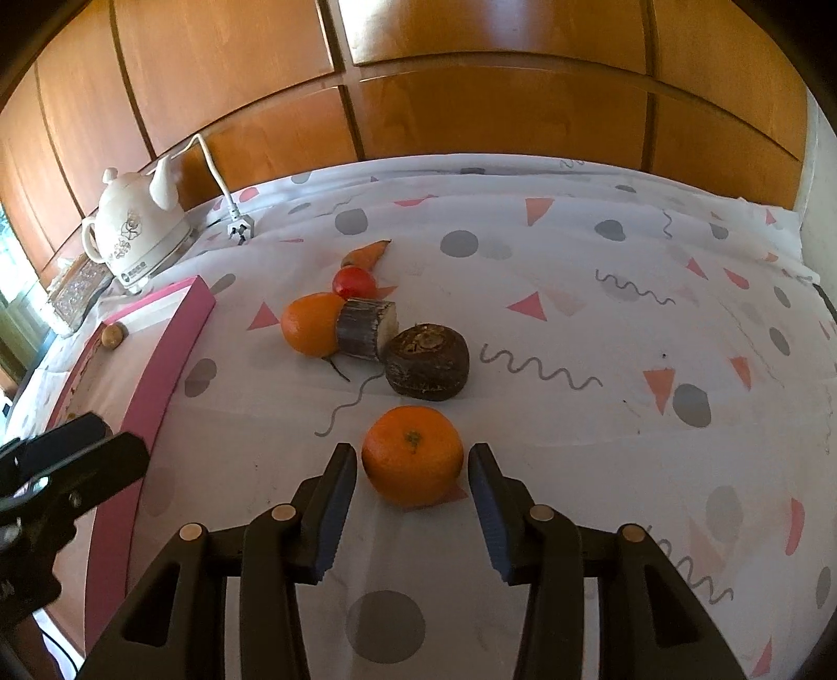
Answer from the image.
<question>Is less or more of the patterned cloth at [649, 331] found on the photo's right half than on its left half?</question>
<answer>More</answer>
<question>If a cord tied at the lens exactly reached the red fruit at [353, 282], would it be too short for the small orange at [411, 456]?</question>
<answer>No</answer>
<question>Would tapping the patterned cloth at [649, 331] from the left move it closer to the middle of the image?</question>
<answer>No</answer>
